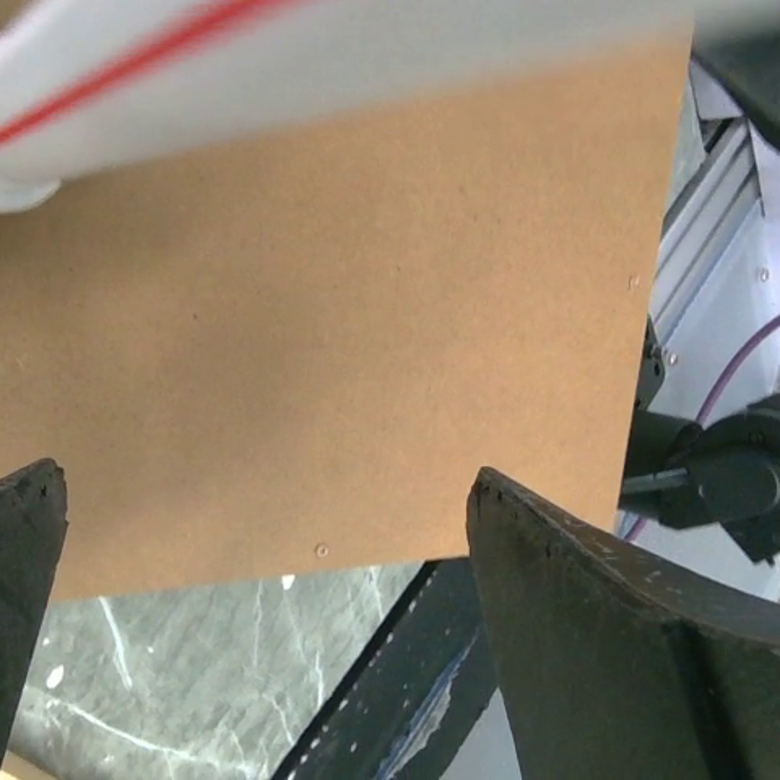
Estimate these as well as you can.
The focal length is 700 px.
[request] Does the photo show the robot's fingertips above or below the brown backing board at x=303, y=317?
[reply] below
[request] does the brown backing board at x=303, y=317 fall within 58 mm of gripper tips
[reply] no
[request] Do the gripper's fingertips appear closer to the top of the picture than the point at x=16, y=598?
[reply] yes
